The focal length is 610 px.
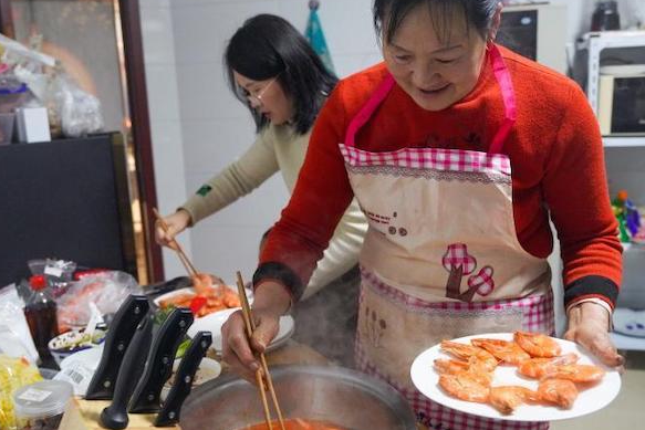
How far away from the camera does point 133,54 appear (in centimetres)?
333

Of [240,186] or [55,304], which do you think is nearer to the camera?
[55,304]

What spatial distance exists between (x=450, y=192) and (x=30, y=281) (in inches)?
37.8

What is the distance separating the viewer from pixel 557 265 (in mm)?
2861

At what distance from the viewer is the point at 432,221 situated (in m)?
1.18

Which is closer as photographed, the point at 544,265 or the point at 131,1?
the point at 544,265

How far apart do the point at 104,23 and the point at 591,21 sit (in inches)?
97.4

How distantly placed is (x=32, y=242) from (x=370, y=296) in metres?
1.33

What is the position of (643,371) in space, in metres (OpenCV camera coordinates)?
(1.49, 0.73, 2.90)

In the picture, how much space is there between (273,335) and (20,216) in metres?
1.35

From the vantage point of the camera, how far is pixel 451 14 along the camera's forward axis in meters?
0.90

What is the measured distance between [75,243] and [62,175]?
0.84 feet

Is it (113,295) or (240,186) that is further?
(240,186)

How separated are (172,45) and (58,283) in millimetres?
2295

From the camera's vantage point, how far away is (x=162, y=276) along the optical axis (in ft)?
11.6

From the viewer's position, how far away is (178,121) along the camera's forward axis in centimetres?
354

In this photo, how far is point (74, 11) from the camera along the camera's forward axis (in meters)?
3.20

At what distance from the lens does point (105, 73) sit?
334 cm

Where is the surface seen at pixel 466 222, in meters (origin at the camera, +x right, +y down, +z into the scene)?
(0.27, 0.01, 1.16)

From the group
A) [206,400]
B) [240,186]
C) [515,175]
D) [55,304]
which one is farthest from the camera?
[240,186]

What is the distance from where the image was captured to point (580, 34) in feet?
9.81

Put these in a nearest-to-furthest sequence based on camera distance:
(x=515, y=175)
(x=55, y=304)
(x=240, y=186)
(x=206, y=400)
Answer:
(x=206, y=400) < (x=515, y=175) < (x=55, y=304) < (x=240, y=186)

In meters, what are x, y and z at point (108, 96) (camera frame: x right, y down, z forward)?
(-1.18, -0.65, 3.37)
